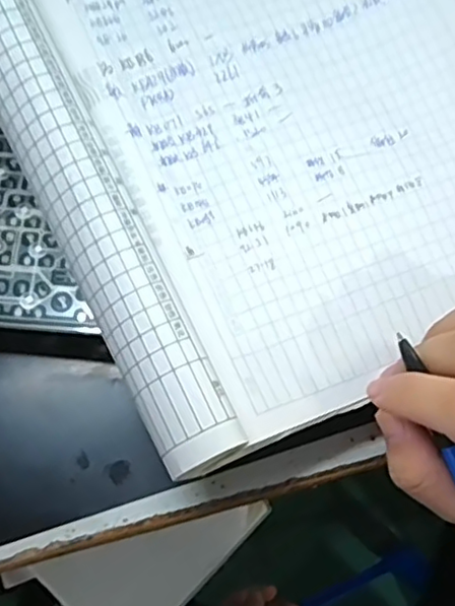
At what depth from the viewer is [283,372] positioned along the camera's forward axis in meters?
0.277

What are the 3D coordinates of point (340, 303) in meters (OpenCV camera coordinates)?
(0.052, 0.001, 0.290)

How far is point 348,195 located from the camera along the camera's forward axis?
12.09 inches

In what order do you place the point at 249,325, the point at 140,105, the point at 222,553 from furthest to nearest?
the point at 222,553, the point at 140,105, the point at 249,325

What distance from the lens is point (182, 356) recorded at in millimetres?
254

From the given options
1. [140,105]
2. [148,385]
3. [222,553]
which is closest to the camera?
[148,385]

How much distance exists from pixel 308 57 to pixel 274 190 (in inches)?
3.07

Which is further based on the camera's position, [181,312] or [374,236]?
[374,236]

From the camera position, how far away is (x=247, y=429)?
26.1cm

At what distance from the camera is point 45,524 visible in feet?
0.969

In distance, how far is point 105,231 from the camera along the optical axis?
0.272m

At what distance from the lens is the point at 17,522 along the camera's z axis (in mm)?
296

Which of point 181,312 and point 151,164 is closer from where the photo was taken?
point 181,312

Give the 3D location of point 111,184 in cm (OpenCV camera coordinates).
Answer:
(-4.7, -4.7, 28.1)

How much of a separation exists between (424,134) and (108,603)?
362 mm

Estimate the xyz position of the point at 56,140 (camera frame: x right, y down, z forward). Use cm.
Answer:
(-7.0, -6.5, 28.7)

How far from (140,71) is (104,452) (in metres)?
0.183

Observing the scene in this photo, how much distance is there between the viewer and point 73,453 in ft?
1.000

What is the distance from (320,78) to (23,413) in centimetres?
21.7

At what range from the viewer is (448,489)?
24.9 centimetres

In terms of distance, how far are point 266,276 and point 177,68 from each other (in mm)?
116

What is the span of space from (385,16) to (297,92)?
63 millimetres
